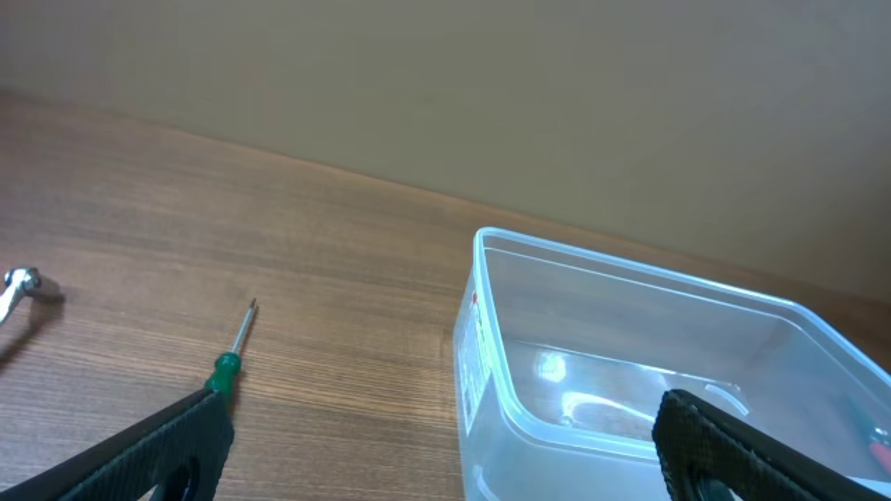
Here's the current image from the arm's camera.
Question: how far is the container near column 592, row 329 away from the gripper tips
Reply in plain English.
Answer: It measures 31.7 cm.

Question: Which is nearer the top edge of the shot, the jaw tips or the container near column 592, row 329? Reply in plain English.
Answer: The container near column 592, row 329 is nearer the top of the shot than the jaw tips.

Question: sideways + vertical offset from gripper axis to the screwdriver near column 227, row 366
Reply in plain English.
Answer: It's 13.3 cm left and 11.2 cm down.

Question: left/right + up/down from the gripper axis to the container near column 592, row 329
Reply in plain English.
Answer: The gripper should go 12.5 cm right and 15.6 cm down.

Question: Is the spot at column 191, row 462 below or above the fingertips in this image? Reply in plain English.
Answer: The spot at column 191, row 462 appears below the fingertips in the image.

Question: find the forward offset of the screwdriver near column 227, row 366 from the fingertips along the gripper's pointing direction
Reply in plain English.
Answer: About 14.5 cm.

